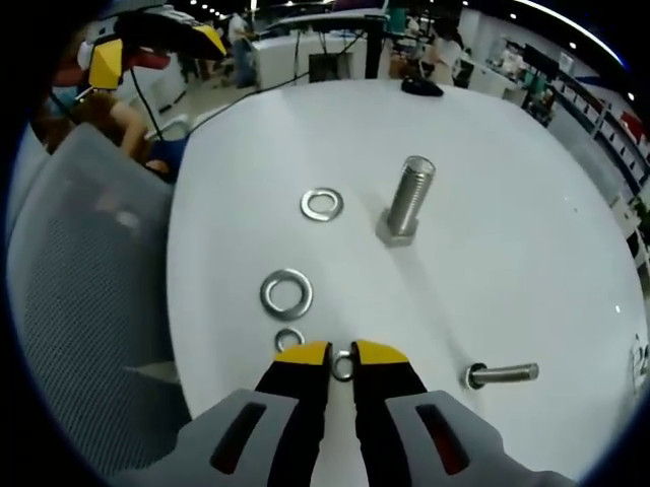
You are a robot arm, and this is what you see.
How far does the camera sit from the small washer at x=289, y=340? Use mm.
125 millimetres
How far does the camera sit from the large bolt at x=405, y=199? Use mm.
124 millimetres
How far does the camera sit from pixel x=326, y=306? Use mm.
136 millimetres
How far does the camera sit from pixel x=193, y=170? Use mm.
215 millimetres
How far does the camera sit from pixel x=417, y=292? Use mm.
139 millimetres
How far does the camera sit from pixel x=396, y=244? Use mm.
159 millimetres
